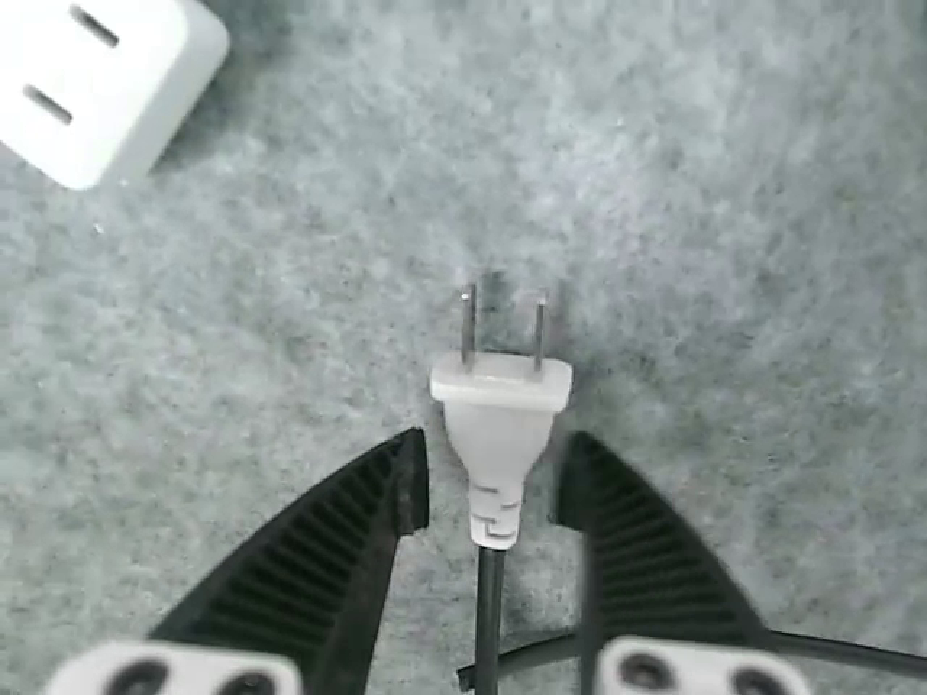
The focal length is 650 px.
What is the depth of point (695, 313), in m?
0.121
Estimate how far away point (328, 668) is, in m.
0.079
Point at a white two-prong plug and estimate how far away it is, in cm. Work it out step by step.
Pixel: (503, 398)
Endpoints: (432, 393), (548, 436)
Span in pixels = √((548 - 432)² + (436 - 393)²) = 124 px
Real span ≈ 2.3 cm
Distance = focal length × real span / span in pixels = 650 × 2.3 / 124 = 12.1 cm
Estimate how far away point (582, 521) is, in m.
0.105
